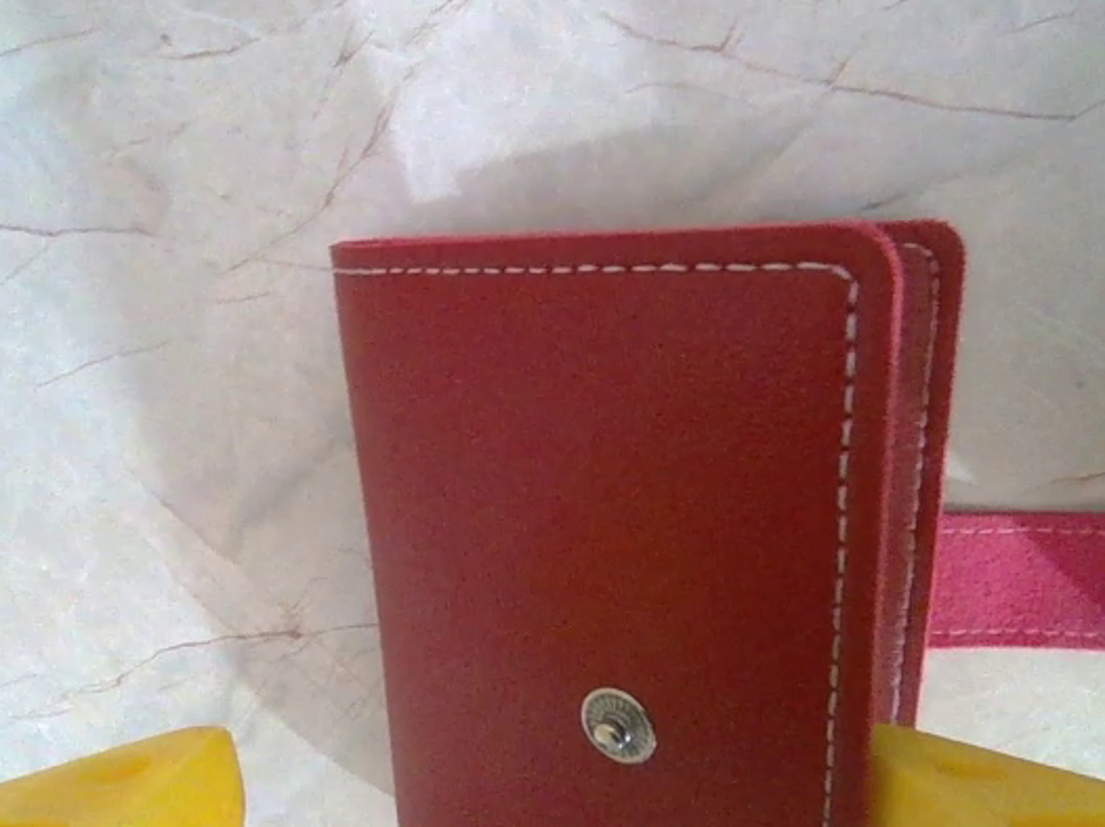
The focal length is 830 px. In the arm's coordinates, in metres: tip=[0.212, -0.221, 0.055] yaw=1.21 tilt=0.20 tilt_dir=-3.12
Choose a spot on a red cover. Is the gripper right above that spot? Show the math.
Red cover: at (652, 454)
Spot straight below the gripper: (536, 734)
Error right in the image ≈ 0.012 m
Error up in the image ≈ 0.037 m
Image right, in the arm's axes = (cos(yaw), sin(yaw)) = (cos(1.21), sin(1.21)) = (0.353, 0.936)
Image up, in the arm's axes = (-sin(yaw), cos(yaw)) = (-0.936, 0.353)
Move = error right × image right + error up × image up = 0.012 × (0.353, 0.936) + 0.037 × (-0.936, 0.353) = (-0.030, 0.024) m
Target = tip + move = (0.212, -0.221) + (-0.030, 0.024) = (0.182, -0.197) m
Length of the move = √((-0.030)² + 0.024²) = 0.038 m
Lined up (within 0.02 m)? 0.038 ≥ 0.02, so no
